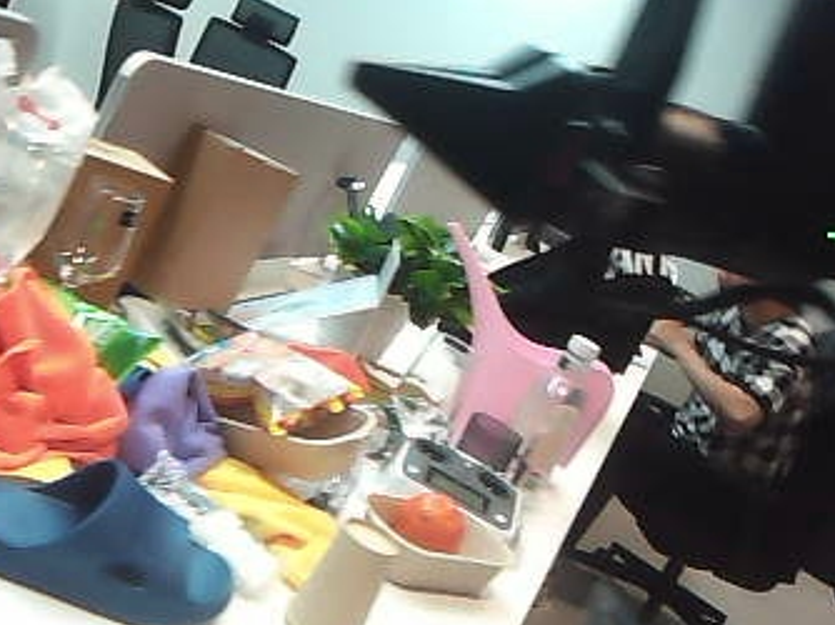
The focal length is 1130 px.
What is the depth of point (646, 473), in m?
3.047
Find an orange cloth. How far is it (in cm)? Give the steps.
Position in the image: (53, 403)
Opposite edges: (40, 280), (45, 455)
Span in pixels = √((45 − 40)² + (455 − 280)²) = 175 px
True span ≈ 16.0 cm
Distance from the camera = focal length × true span ÷ span in pixels = 1130 × 16.0 ÷ 175 = 103.3 cm
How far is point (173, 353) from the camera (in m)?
1.289
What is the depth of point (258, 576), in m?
1.009
